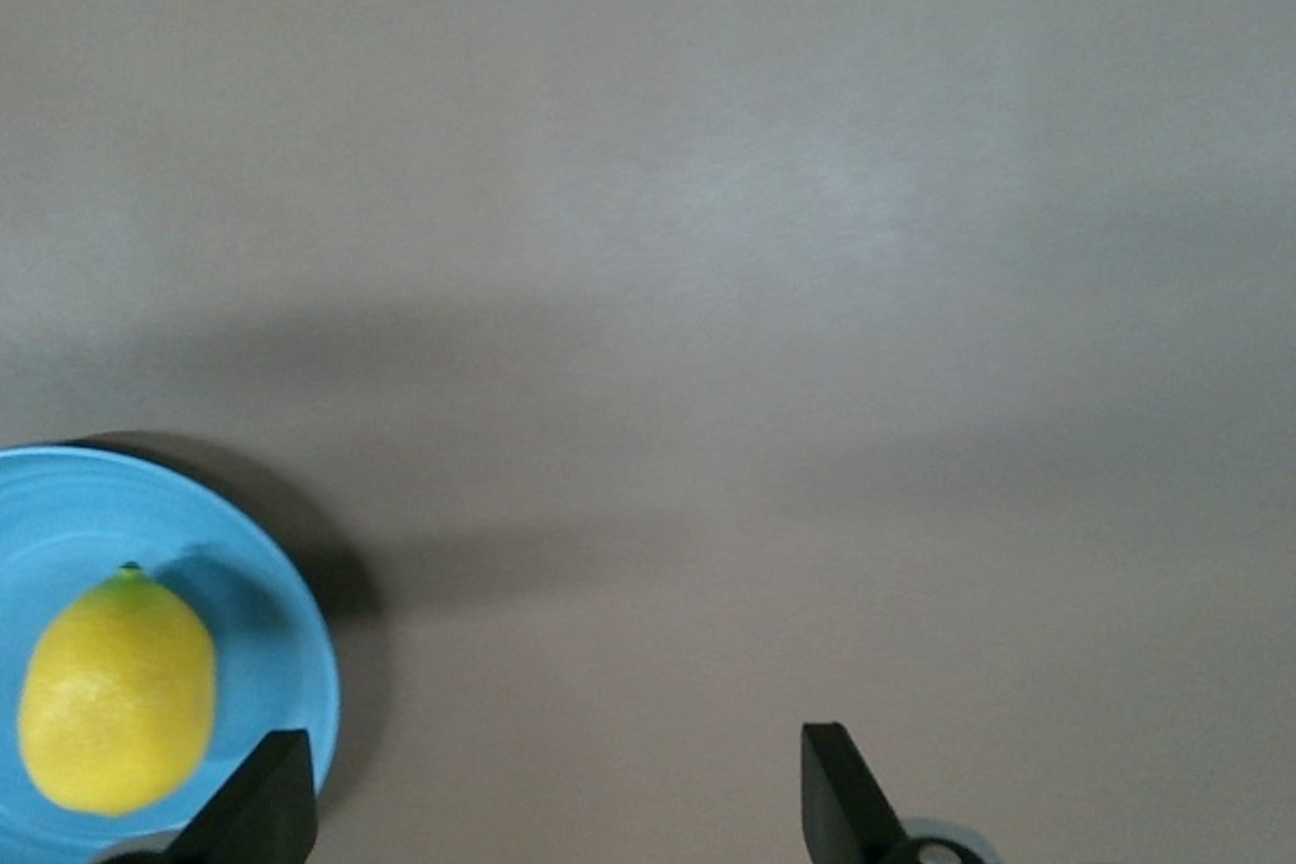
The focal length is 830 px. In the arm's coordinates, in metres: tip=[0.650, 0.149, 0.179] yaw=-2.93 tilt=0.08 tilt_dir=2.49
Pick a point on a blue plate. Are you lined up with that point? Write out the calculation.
Blue plate: pixel (24, 526)
Where the gripper would land: (560, 500)
Gap right in the image ~ -0.210 m
Gap up in the image ~ -0.002 m
Image right, in the arm's axes = (cos(yaw), sin(yaw)) = (cos(-2.93), sin(-2.93)) = (-0.978, -0.210)
Image up, in the arm's axes = (-sin(yaw), cos(yaw)) = (0.210, -0.978)
Move = gap right * image right + gap up * image up = -0.210 * (-0.978, -0.210) + (-0.002) * (0.210, -0.978) = (0.205, 0.046) m
Goal = tip + move = (0.650, 0.149) + (0.205, 0.046) = (0.855, 0.195) m
Distance to move = sqrt(0.205**2 + 0.046**2) = 0.210 m
Lined up (within 0.02 m)? 0.210 >= 0.02, so no
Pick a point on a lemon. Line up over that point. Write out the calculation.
Lemon: pixel (116, 708)
Where the gripper would land: (560, 500)
Gap right in the image ~ -0.155 m
Gap up in the image ~ -0.055 m
Image right, in the arm's axes = (cos(yaw), sin(yaw)) = (cos(-2.93), sin(-2.93)) = (-0.978, -0.210)
Image up, in the arm's axes = (-sin(yaw), cos(yaw)) = (0.210, -0.978)
Move = gap right * image right + gap up * image up = -0.155 * (-0.978, -0.210) + (-0.055) * (0.210, -0.978) = (0.140, 0.086) m
Goal = tip + move = (0.650, 0.149) + (0.140, 0.086) = (0.790, 0.235) m
Distance to move = sqrt(0.140**2 + 0.086**2) = 0.164 m
Lined up to begin with (within 0.02 m)? 0.164 >= 0.02, so no
